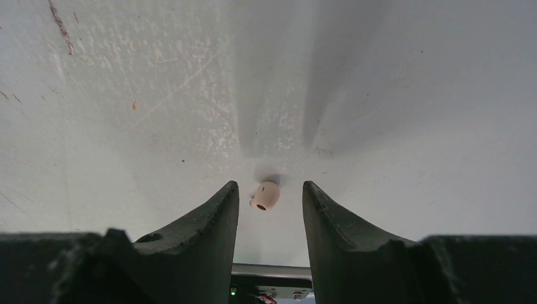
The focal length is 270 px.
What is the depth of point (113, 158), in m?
0.162
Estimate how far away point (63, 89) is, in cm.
12.2
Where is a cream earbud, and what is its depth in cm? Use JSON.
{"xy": [263, 201], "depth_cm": 16.8}
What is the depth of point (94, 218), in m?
0.230
